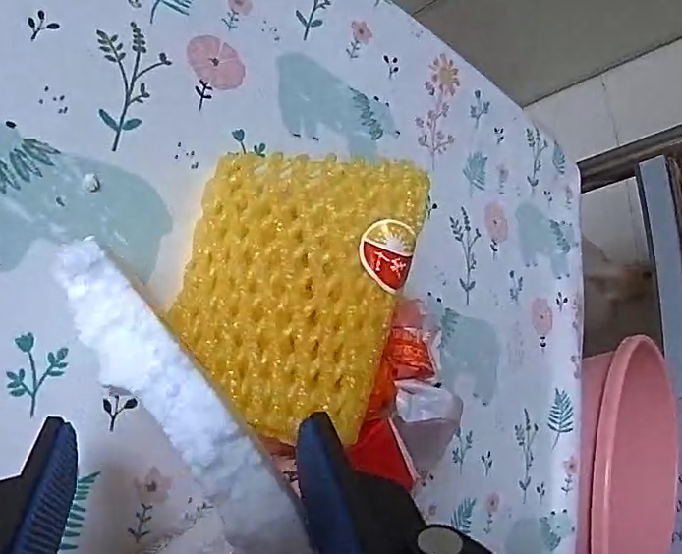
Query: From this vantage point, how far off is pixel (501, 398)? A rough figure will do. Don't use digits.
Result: twenty-eight centimetres
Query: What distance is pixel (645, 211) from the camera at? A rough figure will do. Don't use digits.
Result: sixty-three centimetres
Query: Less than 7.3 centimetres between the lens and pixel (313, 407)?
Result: no
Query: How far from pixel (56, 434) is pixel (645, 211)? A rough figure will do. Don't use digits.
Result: sixty-seven centimetres
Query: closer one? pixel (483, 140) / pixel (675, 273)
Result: pixel (483, 140)
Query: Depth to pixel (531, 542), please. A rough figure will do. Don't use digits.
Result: twenty-eight centimetres
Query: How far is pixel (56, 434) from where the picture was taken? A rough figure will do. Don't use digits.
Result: ten centimetres
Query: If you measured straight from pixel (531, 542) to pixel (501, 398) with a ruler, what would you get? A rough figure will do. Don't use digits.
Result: eight centimetres
